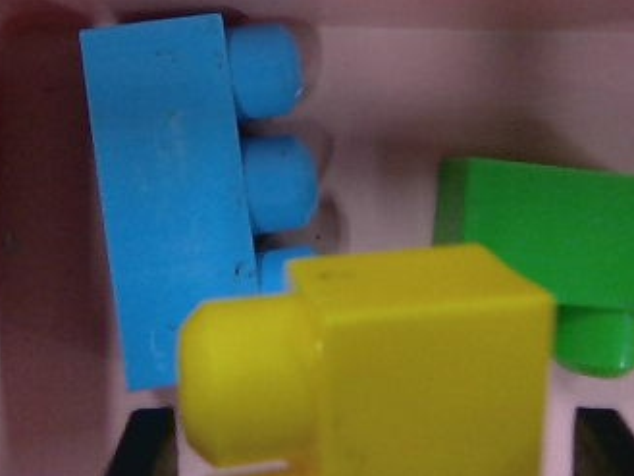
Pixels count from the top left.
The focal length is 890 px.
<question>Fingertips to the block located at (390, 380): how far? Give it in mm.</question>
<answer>~26 mm</answer>
